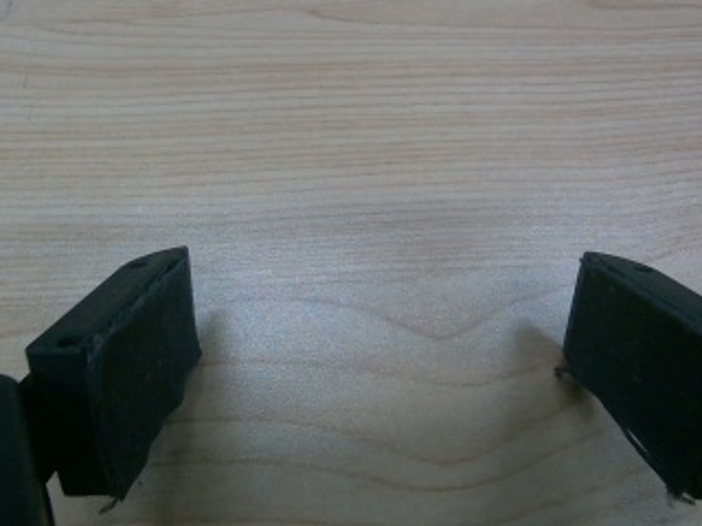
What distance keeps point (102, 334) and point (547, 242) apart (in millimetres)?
101

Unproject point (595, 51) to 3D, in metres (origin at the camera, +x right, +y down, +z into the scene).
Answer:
(0.074, -0.064, 0.145)

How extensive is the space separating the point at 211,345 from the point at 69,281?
40 millimetres

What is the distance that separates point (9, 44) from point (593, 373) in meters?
0.186

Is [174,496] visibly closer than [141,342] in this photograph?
No

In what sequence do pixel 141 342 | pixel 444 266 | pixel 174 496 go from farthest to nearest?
pixel 444 266, pixel 174 496, pixel 141 342

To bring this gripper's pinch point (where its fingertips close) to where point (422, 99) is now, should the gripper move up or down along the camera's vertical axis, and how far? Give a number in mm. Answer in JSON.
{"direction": "up", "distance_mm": 54}

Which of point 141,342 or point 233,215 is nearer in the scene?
point 141,342

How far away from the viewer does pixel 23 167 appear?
0.128m

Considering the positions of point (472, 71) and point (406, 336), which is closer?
point (406, 336)

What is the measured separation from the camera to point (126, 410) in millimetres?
71

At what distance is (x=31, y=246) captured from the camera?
11.8 centimetres

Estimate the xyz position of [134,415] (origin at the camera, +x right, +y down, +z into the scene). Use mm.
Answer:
(-34, 24, 73)

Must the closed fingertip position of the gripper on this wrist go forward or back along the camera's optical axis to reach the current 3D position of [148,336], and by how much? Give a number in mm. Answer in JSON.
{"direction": "back", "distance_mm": 37}

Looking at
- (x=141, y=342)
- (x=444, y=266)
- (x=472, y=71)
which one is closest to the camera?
(x=141, y=342)

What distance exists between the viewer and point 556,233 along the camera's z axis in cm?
11.9

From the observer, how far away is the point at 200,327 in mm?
110

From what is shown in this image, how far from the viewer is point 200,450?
0.099 meters

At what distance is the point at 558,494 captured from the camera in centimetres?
9.7

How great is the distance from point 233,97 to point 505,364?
105mm

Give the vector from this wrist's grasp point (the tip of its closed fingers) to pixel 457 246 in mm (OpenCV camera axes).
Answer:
(20, -12, 7)

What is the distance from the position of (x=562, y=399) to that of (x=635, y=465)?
0.72 inches

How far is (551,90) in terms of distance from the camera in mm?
138

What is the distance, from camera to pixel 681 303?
6.5 cm

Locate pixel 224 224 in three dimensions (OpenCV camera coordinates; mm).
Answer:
(-32, -10, 122)

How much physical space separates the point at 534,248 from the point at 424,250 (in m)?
0.027

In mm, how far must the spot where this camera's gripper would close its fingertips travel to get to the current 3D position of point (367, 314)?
5
